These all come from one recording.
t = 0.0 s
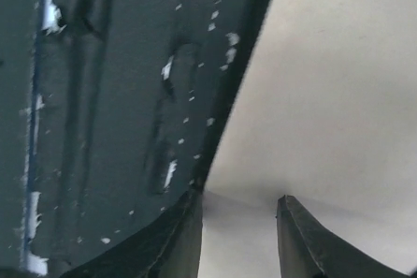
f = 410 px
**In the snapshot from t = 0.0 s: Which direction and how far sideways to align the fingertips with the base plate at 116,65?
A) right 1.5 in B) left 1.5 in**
B

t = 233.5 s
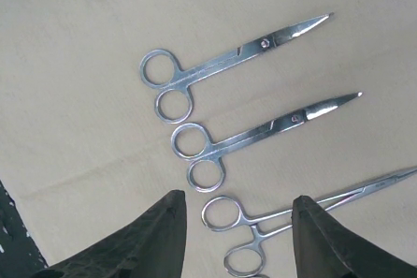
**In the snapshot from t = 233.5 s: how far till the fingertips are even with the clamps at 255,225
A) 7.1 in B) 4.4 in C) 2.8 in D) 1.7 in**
C

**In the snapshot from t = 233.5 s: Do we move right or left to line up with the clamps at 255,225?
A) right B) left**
A

